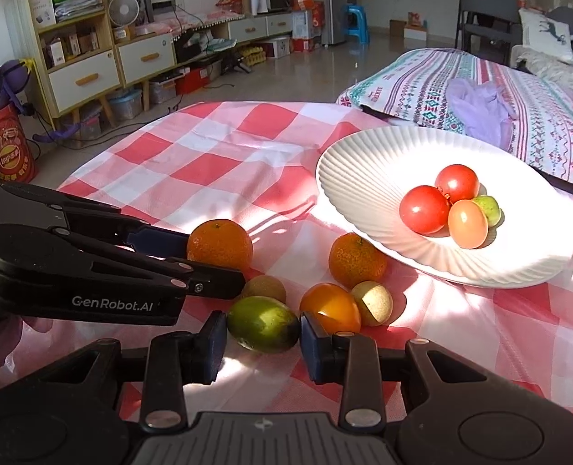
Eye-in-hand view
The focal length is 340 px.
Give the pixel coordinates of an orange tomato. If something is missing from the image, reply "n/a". (329, 306)
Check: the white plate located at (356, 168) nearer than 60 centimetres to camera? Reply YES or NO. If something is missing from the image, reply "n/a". YES
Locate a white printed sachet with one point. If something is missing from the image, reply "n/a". n/a
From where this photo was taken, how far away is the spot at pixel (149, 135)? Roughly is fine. ~40 centimetres
